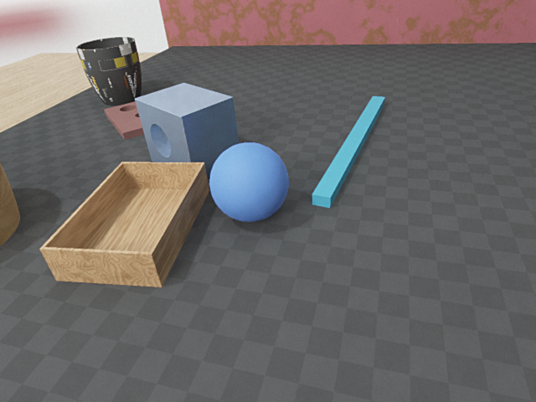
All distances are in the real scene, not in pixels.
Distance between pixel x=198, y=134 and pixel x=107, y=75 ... 11.8 inches
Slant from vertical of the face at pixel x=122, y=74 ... 6 degrees
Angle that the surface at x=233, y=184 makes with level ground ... 63 degrees
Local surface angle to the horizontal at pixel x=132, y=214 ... 0 degrees
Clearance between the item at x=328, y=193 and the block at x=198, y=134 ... 4.0 inches
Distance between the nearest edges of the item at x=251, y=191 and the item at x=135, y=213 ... 0.7 inches
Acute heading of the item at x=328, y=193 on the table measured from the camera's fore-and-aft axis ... 27 degrees
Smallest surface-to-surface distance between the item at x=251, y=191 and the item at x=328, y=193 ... 1.0 inches
